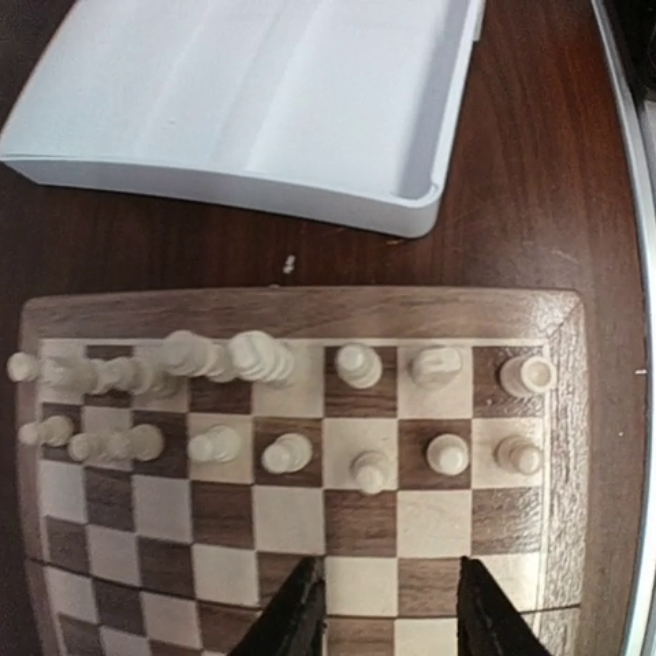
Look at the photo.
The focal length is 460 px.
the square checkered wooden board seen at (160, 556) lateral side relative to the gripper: left
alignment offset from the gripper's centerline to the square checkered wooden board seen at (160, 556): left: 10.7 cm, then down: 7.9 cm
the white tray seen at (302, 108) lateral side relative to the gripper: left
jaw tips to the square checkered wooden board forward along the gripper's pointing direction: 5.9 cm
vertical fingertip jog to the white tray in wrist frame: up: 10.9 cm
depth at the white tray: 22.8 cm
